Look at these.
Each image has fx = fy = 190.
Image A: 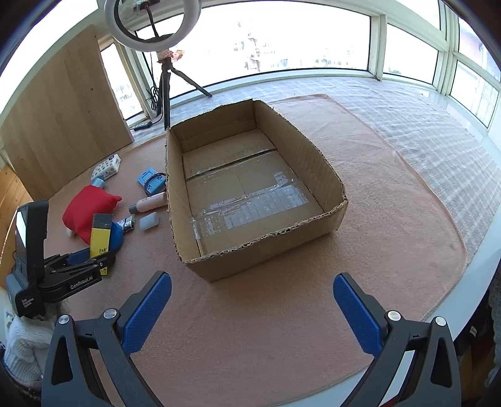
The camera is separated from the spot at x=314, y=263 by 19 centimetres.
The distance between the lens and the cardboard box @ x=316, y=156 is 20 centimetres.
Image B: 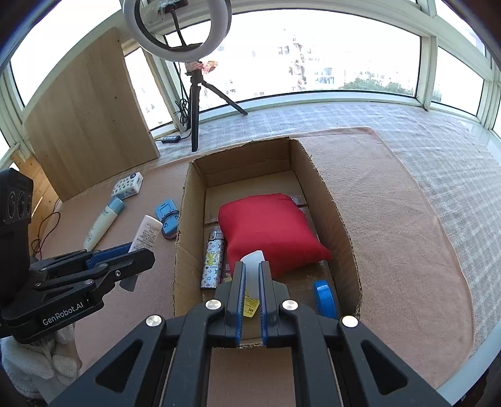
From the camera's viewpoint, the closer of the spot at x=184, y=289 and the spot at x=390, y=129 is the spot at x=184, y=289.
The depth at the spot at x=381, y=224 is 23 centimetres.
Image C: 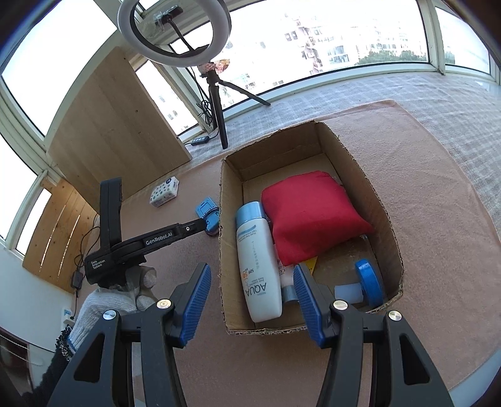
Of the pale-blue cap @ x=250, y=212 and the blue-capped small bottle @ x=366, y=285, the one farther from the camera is the pale-blue cap.
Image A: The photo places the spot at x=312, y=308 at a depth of 17 centimetres.
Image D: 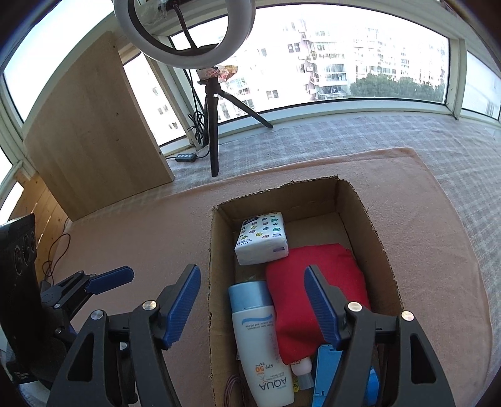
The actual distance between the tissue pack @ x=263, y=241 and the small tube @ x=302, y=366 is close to 13 centimetres.
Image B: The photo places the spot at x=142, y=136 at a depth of 40 centimetres.
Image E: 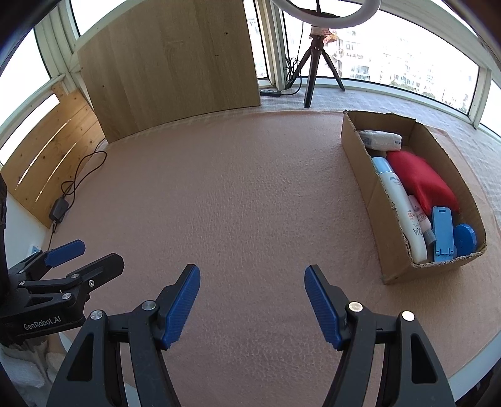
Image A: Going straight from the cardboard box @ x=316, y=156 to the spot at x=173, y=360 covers 28 centimetres.
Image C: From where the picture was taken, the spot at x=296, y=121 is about 38 centimetres away.
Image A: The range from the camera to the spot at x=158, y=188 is 29 centimetres.
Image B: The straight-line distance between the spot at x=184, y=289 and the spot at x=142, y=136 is 41 centimetres.
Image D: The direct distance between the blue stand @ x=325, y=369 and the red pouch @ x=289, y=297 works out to 8 centimetres.
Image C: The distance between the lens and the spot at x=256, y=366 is 17 centimetres.
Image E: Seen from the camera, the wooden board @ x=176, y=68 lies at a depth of 35 centimetres.
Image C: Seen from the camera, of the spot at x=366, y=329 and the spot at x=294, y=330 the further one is the spot at x=294, y=330.
